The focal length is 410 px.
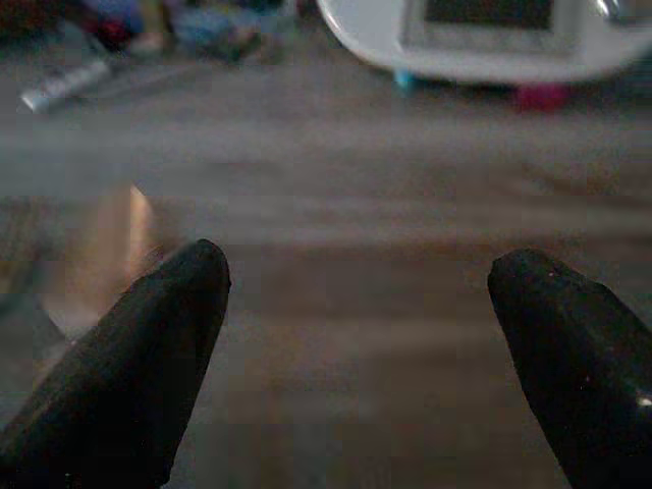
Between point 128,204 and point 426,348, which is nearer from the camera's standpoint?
point 426,348

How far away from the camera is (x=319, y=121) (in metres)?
0.287

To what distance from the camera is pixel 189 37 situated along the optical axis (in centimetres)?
41.0

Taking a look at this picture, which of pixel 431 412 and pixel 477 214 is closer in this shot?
pixel 431 412

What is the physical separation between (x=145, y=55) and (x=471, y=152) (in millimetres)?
310

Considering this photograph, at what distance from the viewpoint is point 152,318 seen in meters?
0.067

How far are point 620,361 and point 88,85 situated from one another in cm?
37.5

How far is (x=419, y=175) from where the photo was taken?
23.6 cm

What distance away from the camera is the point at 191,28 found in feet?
1.387

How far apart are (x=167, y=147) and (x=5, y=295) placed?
128 millimetres

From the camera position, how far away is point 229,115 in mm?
294

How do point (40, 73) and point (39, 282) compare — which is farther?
point (40, 73)

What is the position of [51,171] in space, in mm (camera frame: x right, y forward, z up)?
(-158, 236, 37)

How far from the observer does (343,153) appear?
25.4cm

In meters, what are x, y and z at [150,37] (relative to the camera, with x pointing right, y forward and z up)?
(-0.170, 0.399, 0.194)

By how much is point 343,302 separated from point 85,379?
116mm

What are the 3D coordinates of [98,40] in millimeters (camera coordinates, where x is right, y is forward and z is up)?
(-221, 399, 191)

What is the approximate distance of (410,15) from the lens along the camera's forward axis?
29.8 cm

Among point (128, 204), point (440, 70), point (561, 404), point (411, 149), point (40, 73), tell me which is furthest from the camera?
point (40, 73)

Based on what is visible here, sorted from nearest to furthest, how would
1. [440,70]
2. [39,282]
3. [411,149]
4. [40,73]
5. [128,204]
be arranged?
1. [39,282]
2. [128,204]
3. [411,149]
4. [440,70]
5. [40,73]

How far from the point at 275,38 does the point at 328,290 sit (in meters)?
0.344

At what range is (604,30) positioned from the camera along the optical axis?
0.277 metres
